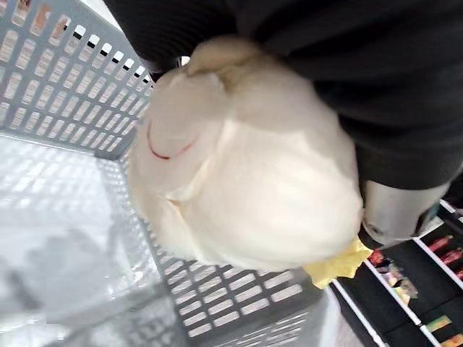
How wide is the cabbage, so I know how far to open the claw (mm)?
about 81 mm

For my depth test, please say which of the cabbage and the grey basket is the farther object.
the grey basket

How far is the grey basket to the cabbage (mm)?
about 272 mm

